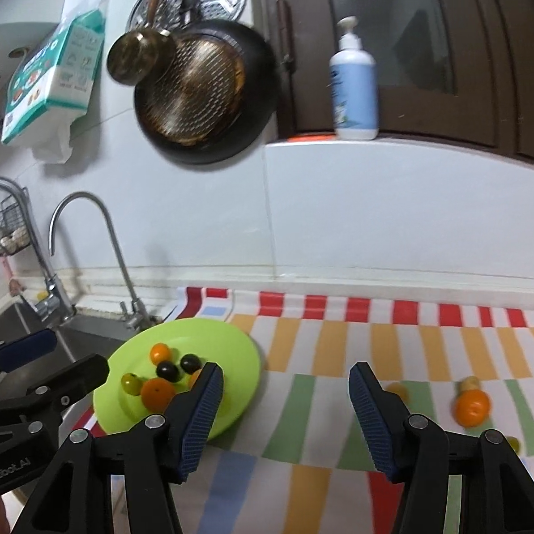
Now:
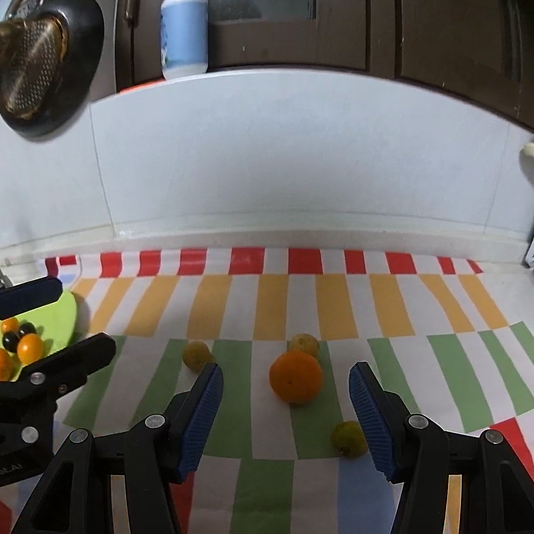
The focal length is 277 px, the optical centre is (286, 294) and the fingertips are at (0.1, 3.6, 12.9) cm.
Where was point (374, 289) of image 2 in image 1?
[501, 340]
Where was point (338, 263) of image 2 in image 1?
[473, 317]
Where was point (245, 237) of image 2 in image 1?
[404, 292]
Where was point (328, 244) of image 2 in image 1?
[465, 301]
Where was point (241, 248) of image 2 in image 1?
[399, 300]
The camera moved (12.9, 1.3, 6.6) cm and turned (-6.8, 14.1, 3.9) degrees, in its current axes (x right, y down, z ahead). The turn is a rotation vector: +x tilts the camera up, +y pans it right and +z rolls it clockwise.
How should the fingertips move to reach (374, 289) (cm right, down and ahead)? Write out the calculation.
Same point in image 1: (501, 340)
Lens distortion: too large to triangulate
Depth by eye ≈ 32.2 cm
Right of the camera ≈ 10.7 cm
Down from the camera ≈ -0.6 cm
From the fingertips = (right, down, depth) − fingertips = (10.7, -0.6, 32.2) − (0.1, 3.6, 12.9) = (10.6, -4.2, 19.3) cm
Would closing now pinch that exact spot? no
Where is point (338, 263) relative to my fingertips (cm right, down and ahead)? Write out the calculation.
Same point in image 1: (473, 317)
Lens distortion: too large to triangulate
Depth by eye ≈ 35.3 cm
Right of the camera = (x − centre x) × depth ÷ focal length = (338 − 286) × 35.3 ÷ 277 = 6.6 cm
Down from the camera = (y − centre y) × depth ÷ focal length = (263 − 294) × 35.3 ÷ 277 = -4.0 cm
From the fingertips = (right, down, depth) − fingertips = (6.6, -4.0, 35.3) − (0.1, 3.6, 12.9) = (6.5, -7.6, 22.4) cm
Would closing now pinch that exact spot? no
